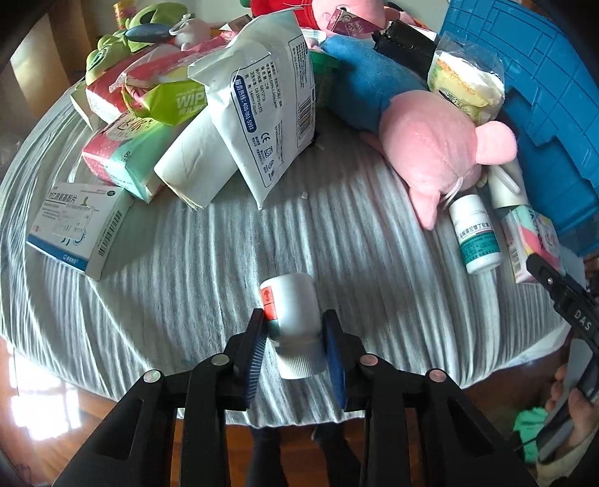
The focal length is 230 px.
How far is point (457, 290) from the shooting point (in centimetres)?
16.9

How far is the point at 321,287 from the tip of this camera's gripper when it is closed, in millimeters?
37

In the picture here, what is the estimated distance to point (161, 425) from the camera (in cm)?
4.8

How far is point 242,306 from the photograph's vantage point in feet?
0.501

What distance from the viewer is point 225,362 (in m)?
0.075

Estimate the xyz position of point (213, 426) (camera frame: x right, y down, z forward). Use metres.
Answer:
(-0.023, 0.046, 0.047)

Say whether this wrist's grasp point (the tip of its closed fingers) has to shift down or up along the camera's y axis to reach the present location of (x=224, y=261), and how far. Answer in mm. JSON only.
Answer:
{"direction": "up", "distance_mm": 30}

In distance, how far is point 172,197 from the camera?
7.03 inches

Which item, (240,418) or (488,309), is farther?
(488,309)

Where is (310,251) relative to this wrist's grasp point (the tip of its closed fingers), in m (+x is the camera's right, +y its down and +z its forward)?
(0.010, -0.037, 0.039)

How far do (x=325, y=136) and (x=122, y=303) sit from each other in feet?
0.794

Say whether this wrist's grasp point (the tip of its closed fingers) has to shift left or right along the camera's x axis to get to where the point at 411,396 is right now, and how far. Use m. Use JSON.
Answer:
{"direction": "right", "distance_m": 0.041}

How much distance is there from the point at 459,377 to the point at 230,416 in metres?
0.184

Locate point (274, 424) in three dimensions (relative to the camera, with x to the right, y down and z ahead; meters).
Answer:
(-0.015, 0.115, 0.127)

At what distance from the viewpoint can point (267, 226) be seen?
0.174m

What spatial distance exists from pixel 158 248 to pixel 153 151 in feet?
0.274

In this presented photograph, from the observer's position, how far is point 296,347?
0.342 feet

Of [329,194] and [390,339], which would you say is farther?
[329,194]

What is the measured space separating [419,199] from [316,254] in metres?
0.109

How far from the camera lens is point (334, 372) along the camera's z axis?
0.267ft

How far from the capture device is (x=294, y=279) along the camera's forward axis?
0.369 feet

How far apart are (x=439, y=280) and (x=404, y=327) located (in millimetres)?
55

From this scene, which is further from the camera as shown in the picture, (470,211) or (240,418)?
(470,211)

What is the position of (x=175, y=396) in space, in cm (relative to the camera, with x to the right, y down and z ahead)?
(-4.3, 5.0, 6.2)

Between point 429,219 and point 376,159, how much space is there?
7.8cm
